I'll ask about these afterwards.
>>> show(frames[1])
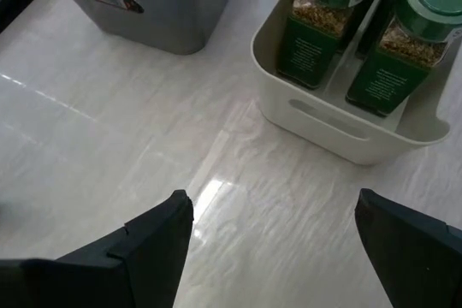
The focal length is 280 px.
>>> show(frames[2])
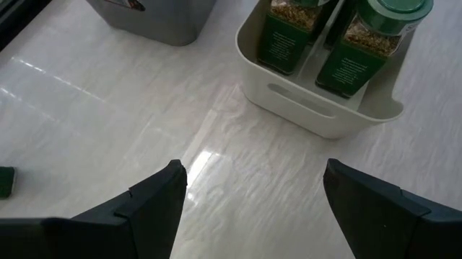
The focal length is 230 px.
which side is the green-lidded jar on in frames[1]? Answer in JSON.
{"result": "right"}
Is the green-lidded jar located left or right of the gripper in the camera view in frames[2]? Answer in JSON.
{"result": "right"}
